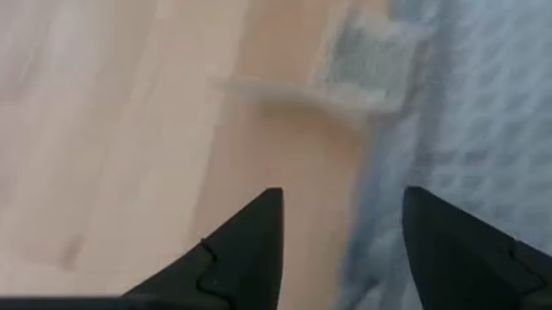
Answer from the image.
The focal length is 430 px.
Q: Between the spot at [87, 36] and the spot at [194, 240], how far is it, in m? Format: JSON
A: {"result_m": 0.12}
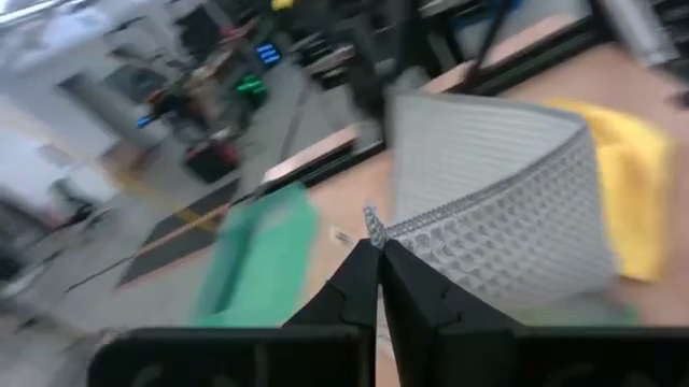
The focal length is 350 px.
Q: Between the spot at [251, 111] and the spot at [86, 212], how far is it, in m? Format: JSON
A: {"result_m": 2.90}
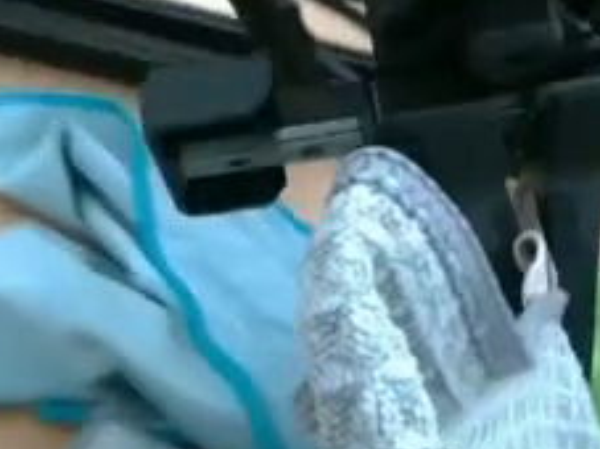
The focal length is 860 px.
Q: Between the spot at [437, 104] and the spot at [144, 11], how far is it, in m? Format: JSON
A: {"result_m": 0.31}
